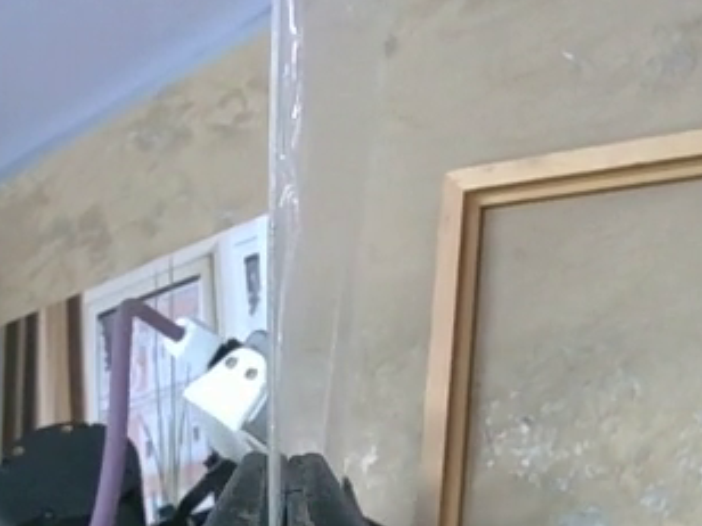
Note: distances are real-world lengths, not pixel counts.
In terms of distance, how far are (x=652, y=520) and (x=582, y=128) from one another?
230 mm

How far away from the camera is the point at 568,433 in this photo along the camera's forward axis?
0.533 meters

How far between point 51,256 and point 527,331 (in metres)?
0.423

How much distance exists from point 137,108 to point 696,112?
1.442 ft

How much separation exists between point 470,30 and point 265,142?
0.537 ft

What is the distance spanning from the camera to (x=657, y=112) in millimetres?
575

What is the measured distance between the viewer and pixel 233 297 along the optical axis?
681 mm

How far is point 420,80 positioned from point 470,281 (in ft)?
0.495

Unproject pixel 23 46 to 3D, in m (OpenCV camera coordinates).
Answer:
(-0.257, -0.168, 0.781)

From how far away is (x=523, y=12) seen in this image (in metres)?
0.647

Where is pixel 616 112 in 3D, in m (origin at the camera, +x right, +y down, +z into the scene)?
(0.151, -0.084, 0.589)

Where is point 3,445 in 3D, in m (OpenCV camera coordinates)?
(-0.274, 0.143, 0.754)

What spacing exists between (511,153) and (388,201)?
0.276ft

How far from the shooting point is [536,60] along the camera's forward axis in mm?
628

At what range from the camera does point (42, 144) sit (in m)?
0.861

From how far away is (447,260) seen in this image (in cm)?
60.4

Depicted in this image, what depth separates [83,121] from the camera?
84.2cm

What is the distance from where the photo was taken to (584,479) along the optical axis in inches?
20.46

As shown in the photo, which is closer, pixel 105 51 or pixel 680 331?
pixel 680 331
